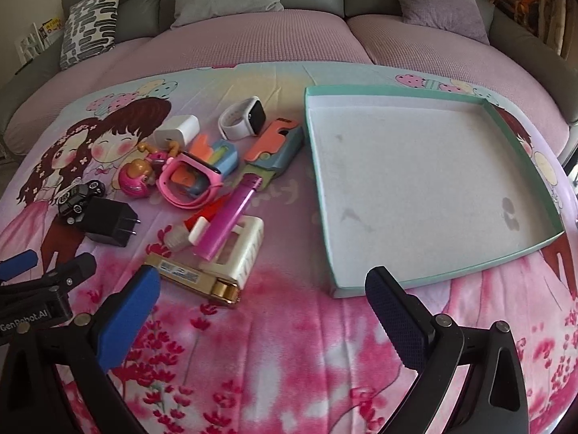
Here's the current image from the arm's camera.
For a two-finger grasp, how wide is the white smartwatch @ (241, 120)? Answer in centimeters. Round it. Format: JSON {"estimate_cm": 6}
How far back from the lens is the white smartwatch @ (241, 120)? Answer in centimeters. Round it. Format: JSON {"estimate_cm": 26}
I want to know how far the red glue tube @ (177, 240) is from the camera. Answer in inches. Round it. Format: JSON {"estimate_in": 8}
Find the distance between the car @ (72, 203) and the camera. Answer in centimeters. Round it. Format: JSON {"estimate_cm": 23}
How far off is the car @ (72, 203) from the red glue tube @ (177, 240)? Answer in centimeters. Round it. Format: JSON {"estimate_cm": 16}
